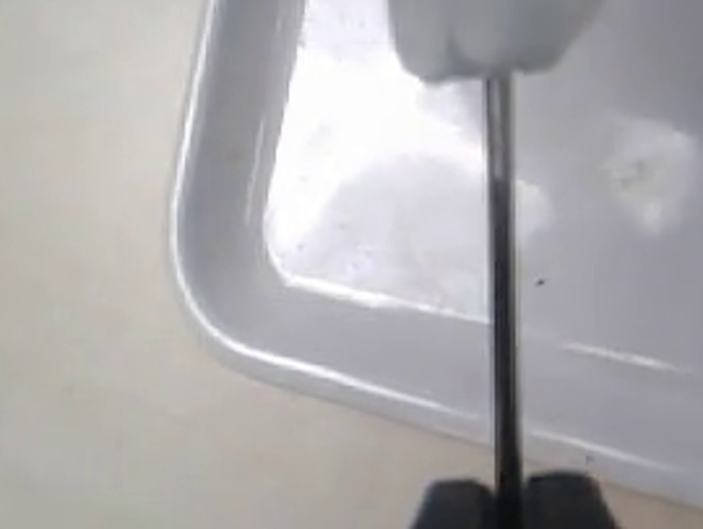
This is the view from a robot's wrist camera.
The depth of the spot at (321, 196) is 25.8 cm.
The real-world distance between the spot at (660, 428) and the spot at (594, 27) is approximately 7.1 cm.
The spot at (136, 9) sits 30.1 cm from the camera.
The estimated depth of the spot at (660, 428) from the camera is 20.2 cm.
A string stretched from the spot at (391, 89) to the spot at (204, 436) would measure 8.3 cm.
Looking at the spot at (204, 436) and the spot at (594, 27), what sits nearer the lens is the spot at (594, 27).
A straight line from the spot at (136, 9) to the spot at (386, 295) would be 10.2 cm long.
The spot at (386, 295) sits 24.5 cm from the camera.
